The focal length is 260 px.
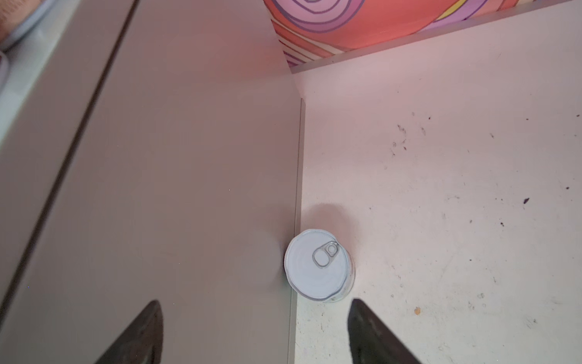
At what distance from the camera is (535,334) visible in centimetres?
30.1

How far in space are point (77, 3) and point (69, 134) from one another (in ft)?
0.17

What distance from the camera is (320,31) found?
487 millimetres

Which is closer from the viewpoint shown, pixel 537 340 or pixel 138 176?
pixel 138 176

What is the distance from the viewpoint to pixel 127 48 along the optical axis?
11.5cm

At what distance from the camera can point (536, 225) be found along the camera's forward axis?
0.33 meters

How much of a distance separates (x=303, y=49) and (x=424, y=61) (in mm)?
212

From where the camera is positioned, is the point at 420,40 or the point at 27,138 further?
the point at 420,40

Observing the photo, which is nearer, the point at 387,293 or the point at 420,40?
the point at 387,293

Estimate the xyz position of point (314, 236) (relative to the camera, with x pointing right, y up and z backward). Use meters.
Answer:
(0.025, -0.062, -0.328)

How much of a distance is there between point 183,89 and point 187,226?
8.3cm

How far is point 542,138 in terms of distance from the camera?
1.183ft

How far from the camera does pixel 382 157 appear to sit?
0.41 m

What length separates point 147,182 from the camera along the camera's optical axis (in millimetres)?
127

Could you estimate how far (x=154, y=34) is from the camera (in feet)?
0.43

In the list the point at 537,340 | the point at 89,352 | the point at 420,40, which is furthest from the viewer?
the point at 420,40

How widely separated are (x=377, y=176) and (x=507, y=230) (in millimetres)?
144

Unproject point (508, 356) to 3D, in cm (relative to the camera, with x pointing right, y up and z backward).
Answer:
(20.6, -15.6, -29.9)

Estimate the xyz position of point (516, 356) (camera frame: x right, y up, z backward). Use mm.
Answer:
(212, -155, -298)

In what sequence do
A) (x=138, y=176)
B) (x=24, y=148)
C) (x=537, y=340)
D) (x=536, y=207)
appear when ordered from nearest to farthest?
1. (x=24, y=148)
2. (x=138, y=176)
3. (x=537, y=340)
4. (x=536, y=207)

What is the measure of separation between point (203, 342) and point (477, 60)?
0.49 metres

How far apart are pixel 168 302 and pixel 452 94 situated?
0.44m

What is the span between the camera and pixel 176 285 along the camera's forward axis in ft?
0.48
